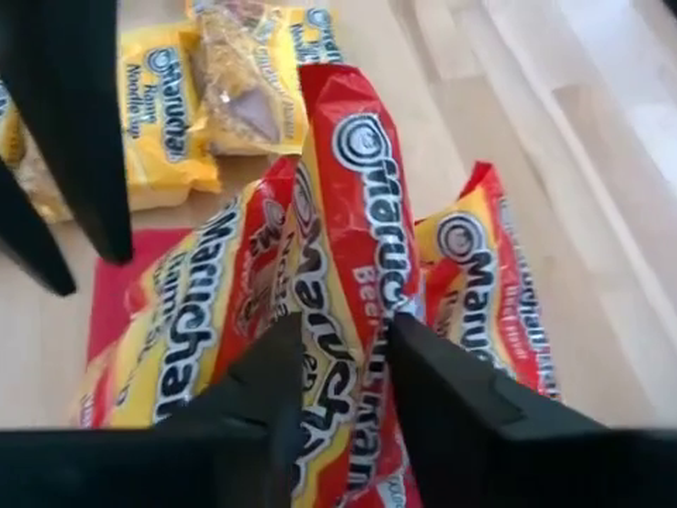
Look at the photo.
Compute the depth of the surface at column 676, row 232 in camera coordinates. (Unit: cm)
Roughly 32.1 centimeters

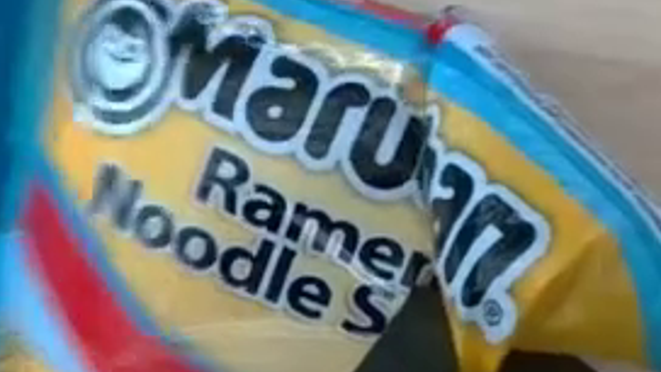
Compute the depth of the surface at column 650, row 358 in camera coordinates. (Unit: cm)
Roughly 8.9 centimeters

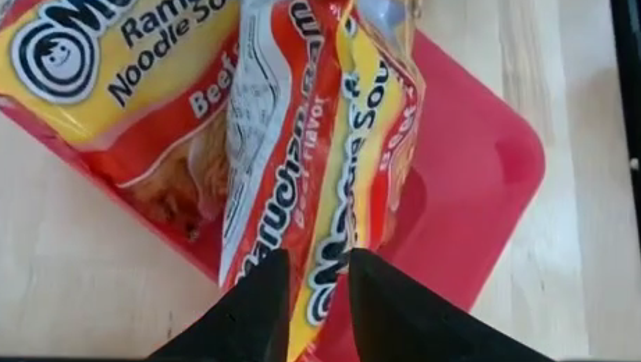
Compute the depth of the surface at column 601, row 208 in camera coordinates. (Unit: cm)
Roughly 28.6 centimeters

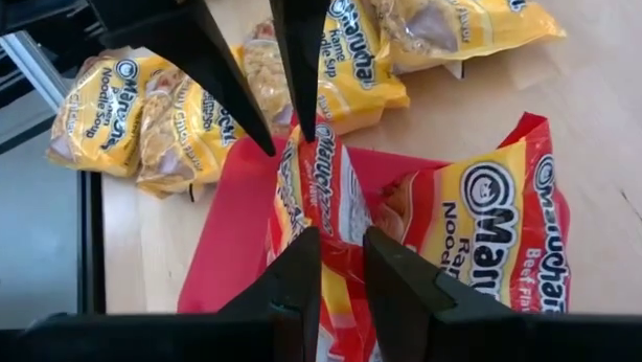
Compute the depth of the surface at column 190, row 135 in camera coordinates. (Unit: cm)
Roughly 27.1 centimeters

